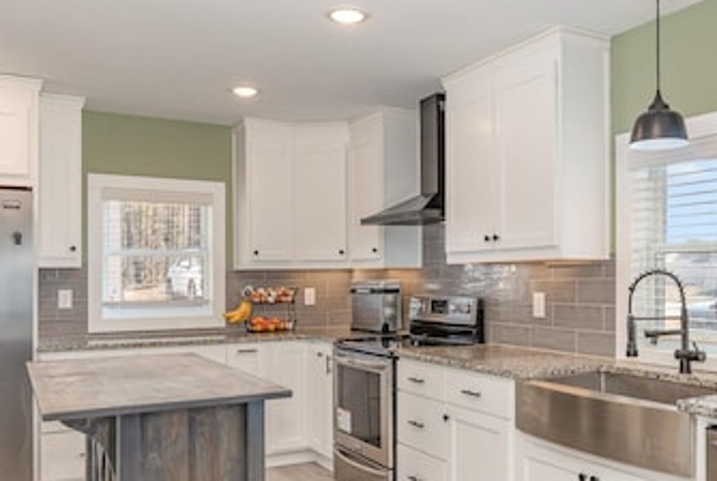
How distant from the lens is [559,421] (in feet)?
8.52

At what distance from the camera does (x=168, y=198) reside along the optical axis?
5.13 metres

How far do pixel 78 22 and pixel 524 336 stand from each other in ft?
8.58

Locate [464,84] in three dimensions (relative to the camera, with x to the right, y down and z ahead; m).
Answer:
(0.57, -0.82, 3.80)

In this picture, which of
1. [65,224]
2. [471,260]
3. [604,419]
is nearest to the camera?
[604,419]

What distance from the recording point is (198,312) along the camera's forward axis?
5.18 meters

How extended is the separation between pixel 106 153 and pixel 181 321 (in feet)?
4.06

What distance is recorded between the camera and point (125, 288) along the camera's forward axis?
16.3 feet

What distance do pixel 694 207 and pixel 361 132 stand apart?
2.56 meters

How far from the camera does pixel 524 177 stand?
3347 millimetres

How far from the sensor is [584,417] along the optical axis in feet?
8.10

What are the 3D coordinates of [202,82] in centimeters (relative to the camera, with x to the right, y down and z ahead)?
(-87, -90, 421)

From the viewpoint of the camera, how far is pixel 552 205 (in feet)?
10.4

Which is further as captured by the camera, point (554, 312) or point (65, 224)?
point (65, 224)

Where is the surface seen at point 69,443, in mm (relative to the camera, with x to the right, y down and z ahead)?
(-1636, 1163, 4229)

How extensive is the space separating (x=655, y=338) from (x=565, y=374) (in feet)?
1.33

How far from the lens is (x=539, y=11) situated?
299 centimetres

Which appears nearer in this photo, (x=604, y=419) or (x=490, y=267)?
(x=604, y=419)

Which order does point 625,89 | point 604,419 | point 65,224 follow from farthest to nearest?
point 65,224, point 625,89, point 604,419

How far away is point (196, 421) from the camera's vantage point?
2.48m

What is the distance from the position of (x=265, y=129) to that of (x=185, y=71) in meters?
1.15

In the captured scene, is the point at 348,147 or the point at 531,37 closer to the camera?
the point at 531,37

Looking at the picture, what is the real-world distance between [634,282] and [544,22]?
3.91 feet
